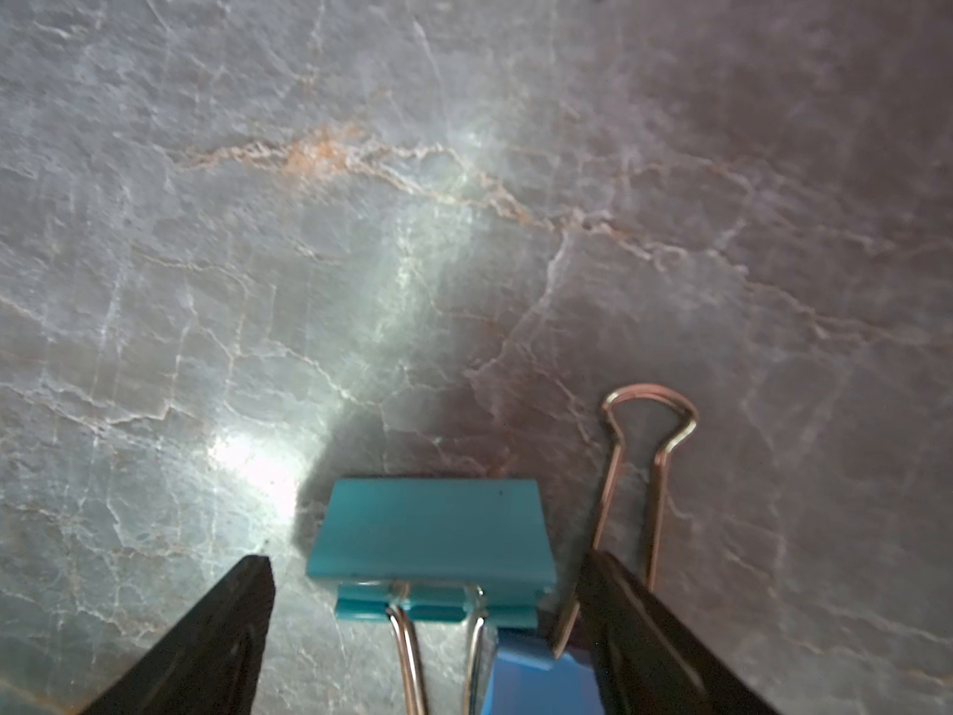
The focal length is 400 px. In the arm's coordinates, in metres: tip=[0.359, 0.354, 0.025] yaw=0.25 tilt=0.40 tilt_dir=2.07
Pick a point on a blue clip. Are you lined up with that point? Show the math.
Blue clip: pixel (525, 678)
Going straight down, the gripper lands at: (421, 580)
Gap right in the picture ≈ 0.026 m
Gap up in the picture ≈ -0.027 m
Picture right, in the arm's axes = (cos(yaw), sin(yaw)) = (cos(0.25), sin(0.25)) = (0.969, 0.247)
Picture up, in the arm's axes = (-sin(yaw), cos(yaw)) = (-0.247, 0.969)
Move = gap right * picture right + gap up * picture up = 0.026 * (0.969, 0.247) + (-0.027) * (-0.247, 0.969) = (0.032, -0.020) m
Goal = tip + move = (0.359, 0.354) + (0.032, -0.020) = (0.391, 0.334) m
Distance to move = sqrt(0.032^2 + (-0.020)^2) = 0.038 m
Lined up (within 0.02 m)? 0.038 >= 0.02, so no
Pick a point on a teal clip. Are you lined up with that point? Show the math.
Teal clip: pixel (429, 533)
Going straight down, the gripper lands at: (421, 580)
Gap right in the picture ≈ 0.002 m
Gap up in the picture ≈ 0.014 m
Picture right, in the arm's axes = (cos(yaw), sin(yaw)) = (cos(0.25), sin(0.25)) = (0.969, 0.247)
Picture up, in the arm's axes = (-sin(yaw), cos(yaw)) = (-0.247, 0.969)
Move = gap right * picture right + gap up * picture up = 0.002 * (0.969, 0.247) + 0.014 * (-0.247, 0.969) = (-0.002, 0.014) m
Goal = tip + move = (0.359, 0.354) + (-0.002, 0.014) = (0.357, 0.368) m
Distance to move = sqrt((-0.002)^2 + 0.014^2) = 0.014 m
Lined up (within 0.02 m)? 0.014 < 0.02, so yes
